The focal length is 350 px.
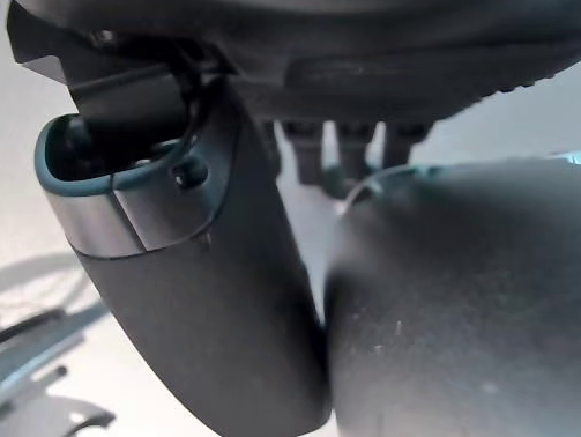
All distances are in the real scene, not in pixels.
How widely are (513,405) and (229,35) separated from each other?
0.077 meters

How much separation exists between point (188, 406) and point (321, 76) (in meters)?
0.079

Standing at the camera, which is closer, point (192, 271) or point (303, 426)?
point (192, 271)

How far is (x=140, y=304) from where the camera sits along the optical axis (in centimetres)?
6.7

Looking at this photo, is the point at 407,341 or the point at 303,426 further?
the point at 303,426

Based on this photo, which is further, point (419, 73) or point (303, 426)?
point (303, 426)

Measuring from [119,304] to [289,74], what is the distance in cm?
5.1

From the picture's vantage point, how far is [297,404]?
0.084 meters

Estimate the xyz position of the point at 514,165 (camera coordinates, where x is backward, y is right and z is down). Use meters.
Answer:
(-0.065, 0.044, -0.010)

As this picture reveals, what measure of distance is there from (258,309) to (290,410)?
0.033 meters

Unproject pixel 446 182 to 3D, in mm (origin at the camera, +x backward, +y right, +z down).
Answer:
(-70, 33, -8)

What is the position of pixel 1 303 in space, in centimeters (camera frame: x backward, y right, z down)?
(-66.8, -51.6, 15.3)

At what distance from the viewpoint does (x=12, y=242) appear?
0.662 m

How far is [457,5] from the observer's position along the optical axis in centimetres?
4.5

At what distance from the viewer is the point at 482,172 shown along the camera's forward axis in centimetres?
6.7

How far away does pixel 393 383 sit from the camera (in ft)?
0.178

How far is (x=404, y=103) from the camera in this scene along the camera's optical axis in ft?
0.211

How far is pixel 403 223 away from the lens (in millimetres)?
69

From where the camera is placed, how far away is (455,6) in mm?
45

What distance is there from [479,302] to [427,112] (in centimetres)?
3.8

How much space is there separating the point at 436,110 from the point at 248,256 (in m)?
0.046
